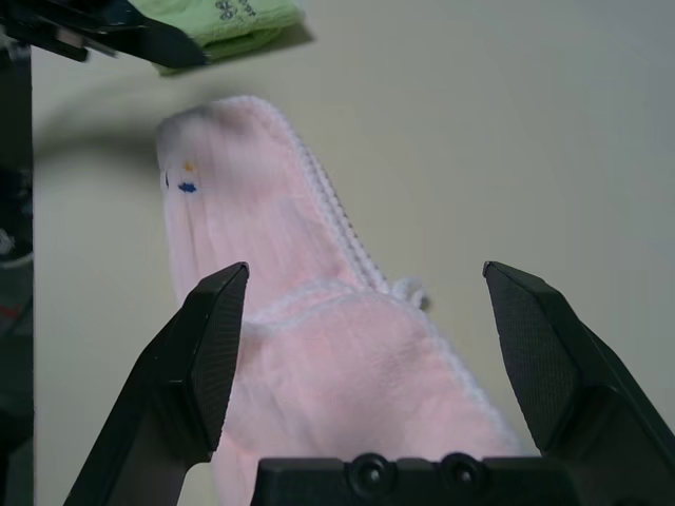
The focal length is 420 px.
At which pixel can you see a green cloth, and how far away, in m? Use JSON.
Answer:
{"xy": [227, 20], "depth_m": 0.430}

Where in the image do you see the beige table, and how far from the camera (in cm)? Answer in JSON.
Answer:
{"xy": [507, 127], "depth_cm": 34.0}

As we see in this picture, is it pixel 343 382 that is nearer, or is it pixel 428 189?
pixel 343 382

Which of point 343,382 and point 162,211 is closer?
point 343,382

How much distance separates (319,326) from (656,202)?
0.245m

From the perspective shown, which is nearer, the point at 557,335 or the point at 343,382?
the point at 557,335

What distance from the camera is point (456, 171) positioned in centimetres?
32.2

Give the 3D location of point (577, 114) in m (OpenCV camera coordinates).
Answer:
(0.201, -0.114, 0.337)

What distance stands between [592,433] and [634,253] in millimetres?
236

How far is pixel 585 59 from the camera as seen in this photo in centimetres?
37.6

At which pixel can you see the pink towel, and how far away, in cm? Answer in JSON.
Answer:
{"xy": [306, 338], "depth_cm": 23.2}

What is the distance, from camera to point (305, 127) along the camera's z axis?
37.0 centimetres

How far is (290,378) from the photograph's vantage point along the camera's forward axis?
223mm

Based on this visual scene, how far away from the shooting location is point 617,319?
0.242 meters

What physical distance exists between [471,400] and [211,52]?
41.9cm

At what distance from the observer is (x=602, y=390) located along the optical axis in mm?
74

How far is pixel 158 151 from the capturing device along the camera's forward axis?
0.352 meters

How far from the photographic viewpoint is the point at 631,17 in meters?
0.405

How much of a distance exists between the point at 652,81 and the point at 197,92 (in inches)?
16.15

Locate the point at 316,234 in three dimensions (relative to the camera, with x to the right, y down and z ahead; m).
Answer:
(-0.011, -0.013, 0.298)
